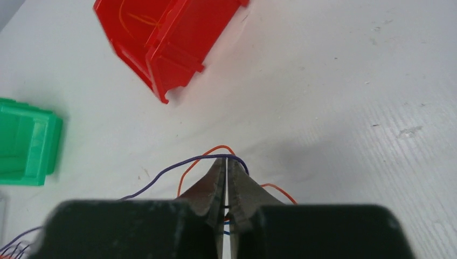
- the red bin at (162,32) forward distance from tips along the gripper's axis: 0.13 m
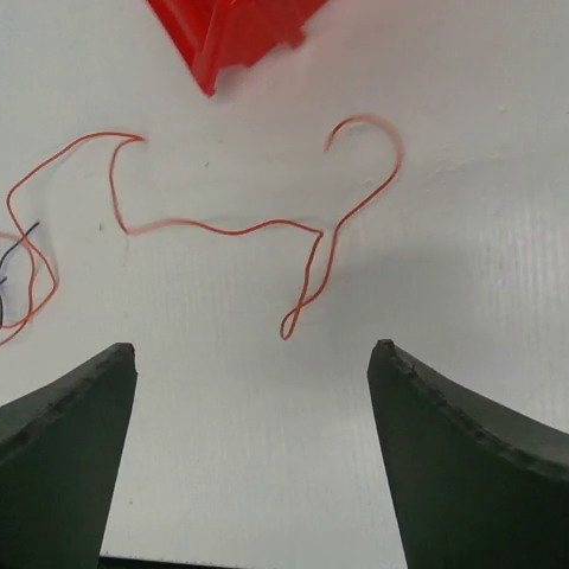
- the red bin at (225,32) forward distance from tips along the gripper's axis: 0.17 m
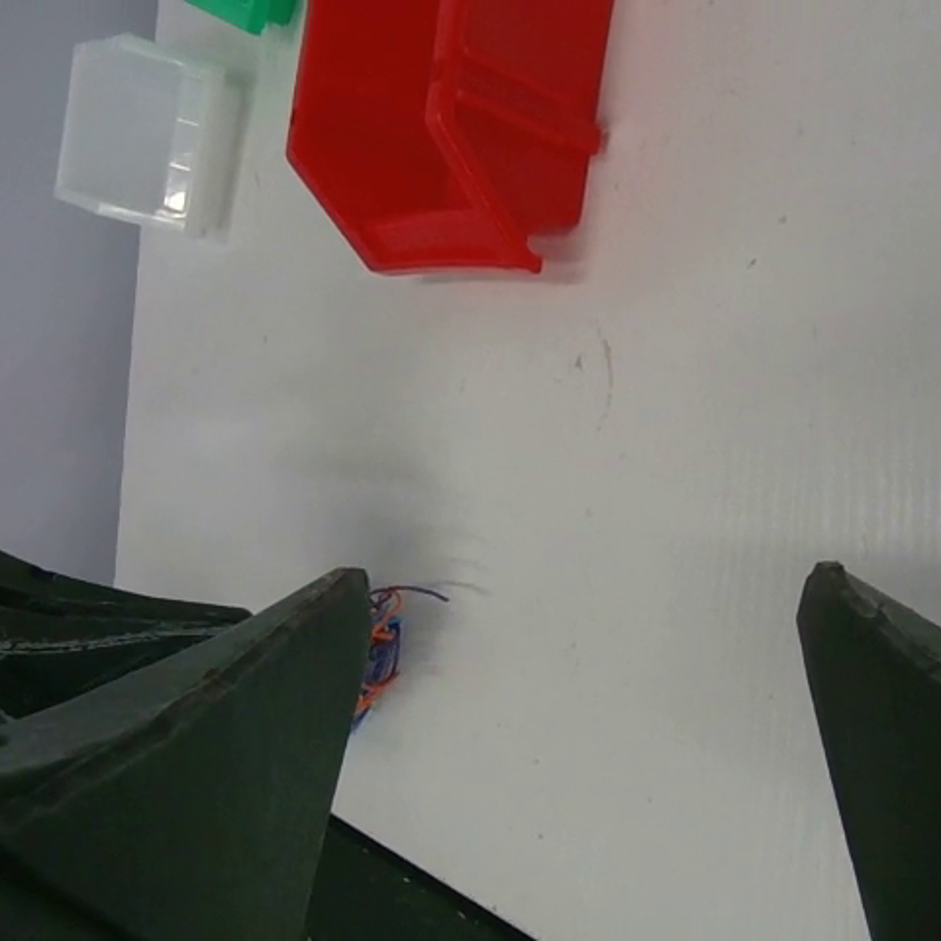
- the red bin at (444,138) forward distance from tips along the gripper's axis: 0.19 m
